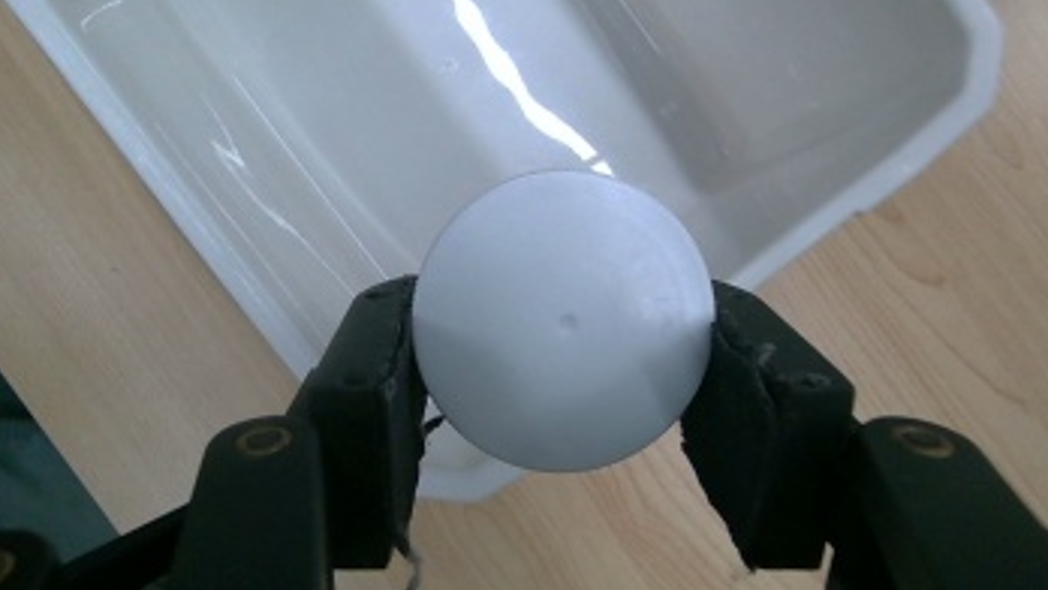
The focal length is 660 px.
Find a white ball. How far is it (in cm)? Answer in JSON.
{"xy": [564, 311], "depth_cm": 8.8}
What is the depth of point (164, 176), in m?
0.267
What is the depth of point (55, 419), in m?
0.272
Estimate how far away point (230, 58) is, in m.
0.268
